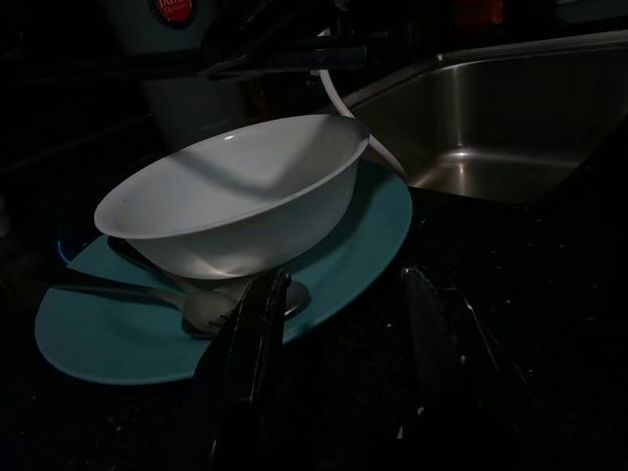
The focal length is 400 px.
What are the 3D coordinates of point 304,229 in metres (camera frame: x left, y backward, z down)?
(0.008, -0.185, 0.000)

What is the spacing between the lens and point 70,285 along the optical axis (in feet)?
0.726

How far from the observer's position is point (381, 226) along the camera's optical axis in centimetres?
20.7

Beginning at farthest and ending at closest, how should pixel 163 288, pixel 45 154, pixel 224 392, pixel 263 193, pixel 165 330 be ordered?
1. pixel 45 154
2. pixel 263 193
3. pixel 163 288
4. pixel 165 330
5. pixel 224 392

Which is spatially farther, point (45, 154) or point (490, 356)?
point (45, 154)

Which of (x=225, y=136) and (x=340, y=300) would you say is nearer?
(x=340, y=300)

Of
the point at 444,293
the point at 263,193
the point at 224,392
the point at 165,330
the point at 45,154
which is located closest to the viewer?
the point at 224,392

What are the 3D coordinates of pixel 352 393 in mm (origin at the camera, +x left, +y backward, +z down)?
(-11, -142, 59)

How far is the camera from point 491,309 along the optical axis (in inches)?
6.36

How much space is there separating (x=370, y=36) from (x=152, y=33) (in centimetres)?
31.4

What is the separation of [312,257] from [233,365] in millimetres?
143

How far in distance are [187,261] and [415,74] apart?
0.539 meters

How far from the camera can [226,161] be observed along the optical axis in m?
0.286

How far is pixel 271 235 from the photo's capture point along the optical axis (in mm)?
175

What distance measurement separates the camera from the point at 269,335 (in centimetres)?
7.9

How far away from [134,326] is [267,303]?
13.6cm

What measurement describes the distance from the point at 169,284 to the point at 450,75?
0.546 m

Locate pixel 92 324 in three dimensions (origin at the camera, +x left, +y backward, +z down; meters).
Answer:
(0.113, -0.194, 0.047)

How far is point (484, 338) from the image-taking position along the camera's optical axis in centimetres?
7.6

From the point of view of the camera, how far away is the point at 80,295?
0.717ft

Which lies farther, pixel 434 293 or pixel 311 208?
pixel 311 208

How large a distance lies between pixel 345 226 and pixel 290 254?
0.152 ft

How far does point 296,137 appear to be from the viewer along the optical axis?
277mm
